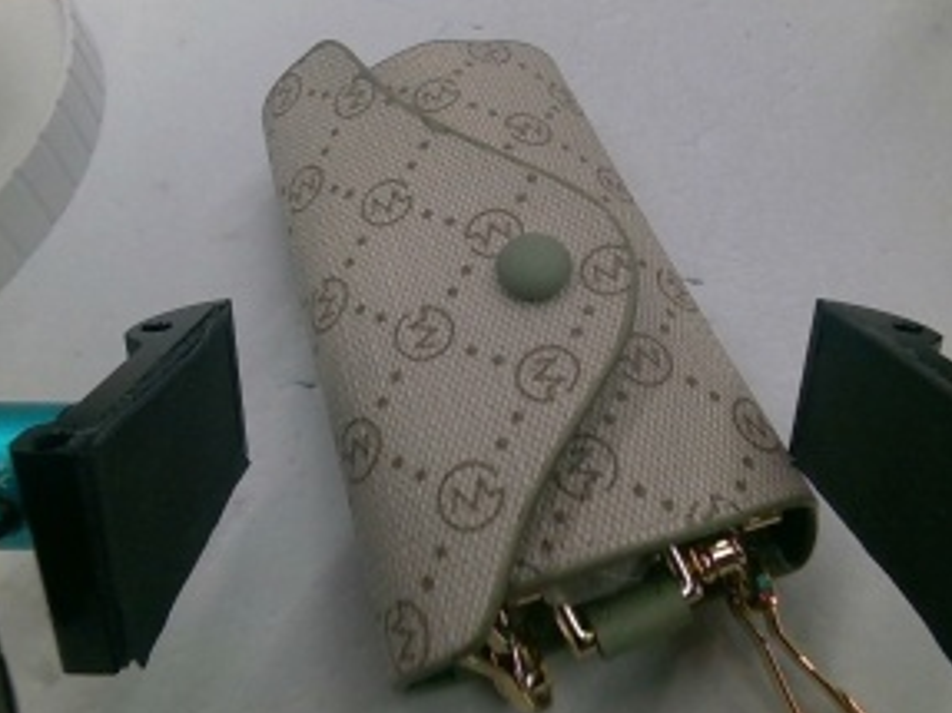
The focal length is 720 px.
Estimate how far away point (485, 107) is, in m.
0.127
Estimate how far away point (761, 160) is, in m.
0.157
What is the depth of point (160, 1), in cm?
18.9
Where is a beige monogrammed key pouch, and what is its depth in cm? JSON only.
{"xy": [558, 446], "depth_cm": 8.8}
